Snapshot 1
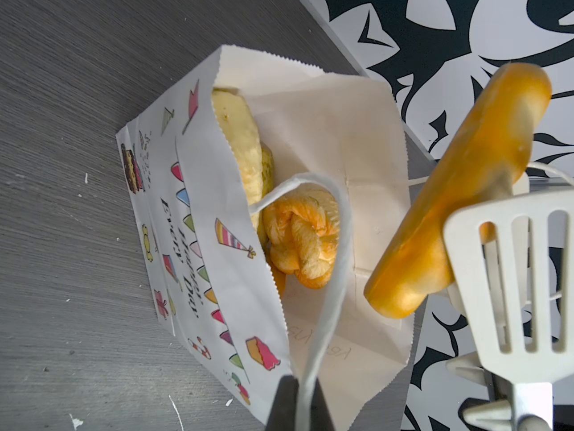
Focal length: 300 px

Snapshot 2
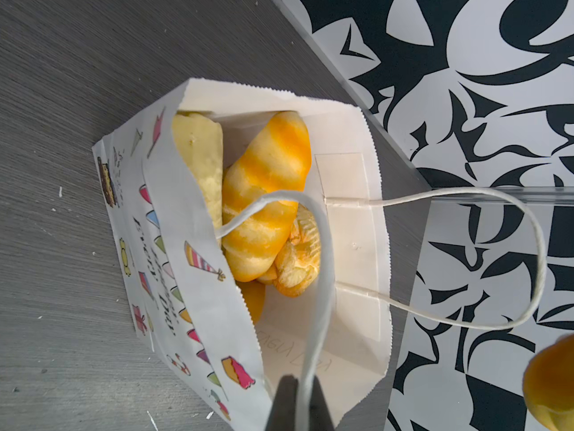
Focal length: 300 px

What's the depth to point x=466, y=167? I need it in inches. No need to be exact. 31 in
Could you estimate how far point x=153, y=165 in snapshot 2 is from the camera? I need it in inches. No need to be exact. 7 in
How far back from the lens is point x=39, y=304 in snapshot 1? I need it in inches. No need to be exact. 12 in
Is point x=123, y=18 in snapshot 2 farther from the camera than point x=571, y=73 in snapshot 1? no
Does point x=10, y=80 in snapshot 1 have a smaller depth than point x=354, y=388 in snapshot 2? no
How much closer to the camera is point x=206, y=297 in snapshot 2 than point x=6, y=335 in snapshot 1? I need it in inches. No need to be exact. 5 in
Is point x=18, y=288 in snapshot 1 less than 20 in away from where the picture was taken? yes
